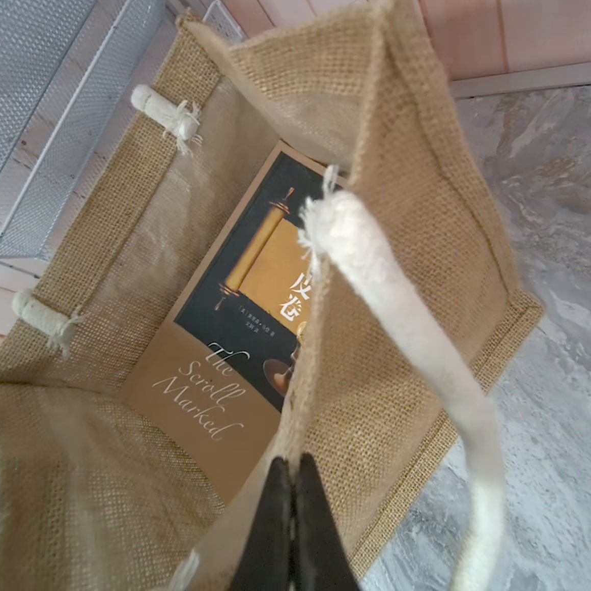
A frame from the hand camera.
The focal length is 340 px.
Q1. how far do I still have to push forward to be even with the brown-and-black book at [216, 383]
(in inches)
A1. 4.7 inches.

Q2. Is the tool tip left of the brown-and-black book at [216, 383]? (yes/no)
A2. No.

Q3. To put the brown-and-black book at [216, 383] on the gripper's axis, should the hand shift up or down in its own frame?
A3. Down.

